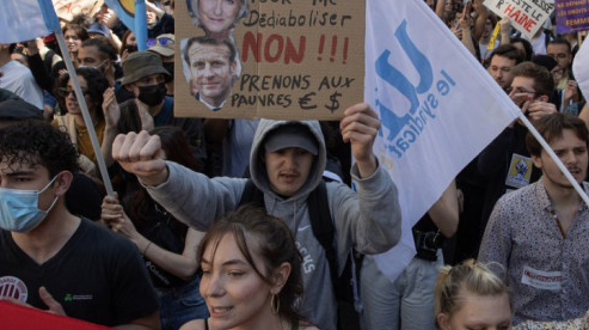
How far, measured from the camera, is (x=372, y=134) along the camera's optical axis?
2393mm

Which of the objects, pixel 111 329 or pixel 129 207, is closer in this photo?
pixel 111 329

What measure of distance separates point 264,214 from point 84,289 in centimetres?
68

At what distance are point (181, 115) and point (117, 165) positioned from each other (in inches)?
82.5

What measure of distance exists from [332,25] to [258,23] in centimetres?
26

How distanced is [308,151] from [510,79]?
2.86 meters

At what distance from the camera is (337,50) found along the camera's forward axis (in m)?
2.48

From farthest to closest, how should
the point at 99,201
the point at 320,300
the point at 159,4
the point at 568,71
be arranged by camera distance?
1. the point at 159,4
2. the point at 568,71
3. the point at 99,201
4. the point at 320,300

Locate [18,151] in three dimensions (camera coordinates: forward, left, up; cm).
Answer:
(253, 94, 5)

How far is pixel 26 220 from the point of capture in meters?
2.47

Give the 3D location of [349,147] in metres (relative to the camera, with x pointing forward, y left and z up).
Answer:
(5.05, -0.39, 0.12)

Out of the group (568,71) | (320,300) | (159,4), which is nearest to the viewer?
(320,300)

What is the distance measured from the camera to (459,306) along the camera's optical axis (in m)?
2.42

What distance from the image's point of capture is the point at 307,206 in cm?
280

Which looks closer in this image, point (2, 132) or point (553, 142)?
point (2, 132)

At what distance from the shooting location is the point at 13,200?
2.47 m

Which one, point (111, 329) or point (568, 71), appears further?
point (568, 71)

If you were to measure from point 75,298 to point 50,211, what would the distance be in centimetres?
31

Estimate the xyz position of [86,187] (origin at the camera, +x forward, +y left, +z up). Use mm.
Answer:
(3441, 968, -103)

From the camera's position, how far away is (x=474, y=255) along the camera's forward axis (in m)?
4.43

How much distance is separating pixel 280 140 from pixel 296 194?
217 mm

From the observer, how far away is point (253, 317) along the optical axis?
219cm

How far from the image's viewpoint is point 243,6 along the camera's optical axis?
2507 millimetres
